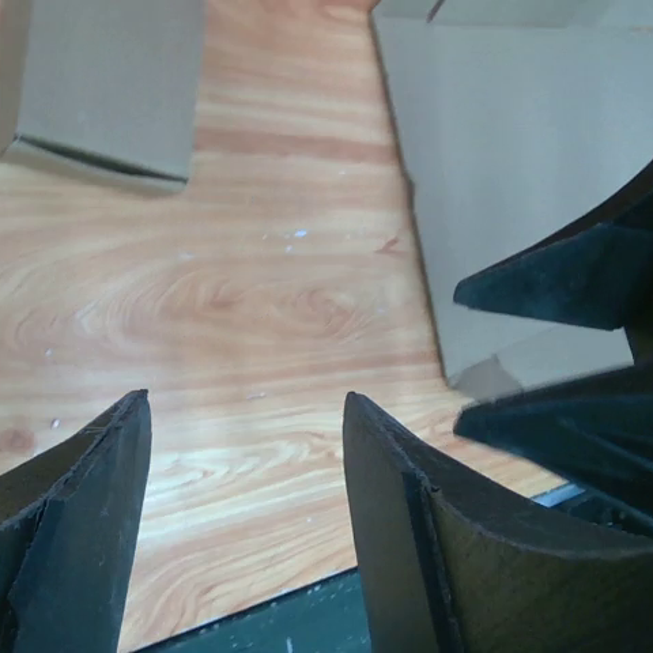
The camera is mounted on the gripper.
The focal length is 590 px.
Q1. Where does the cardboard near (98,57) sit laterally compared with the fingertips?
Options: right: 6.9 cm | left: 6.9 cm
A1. left: 6.9 cm

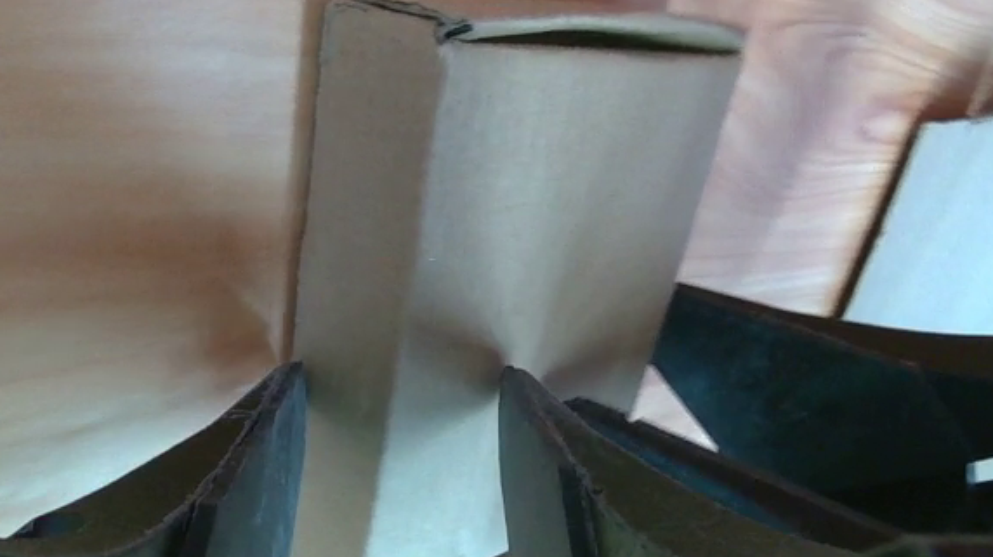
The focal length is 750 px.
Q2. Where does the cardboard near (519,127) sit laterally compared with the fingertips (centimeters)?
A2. right: 2.0 cm

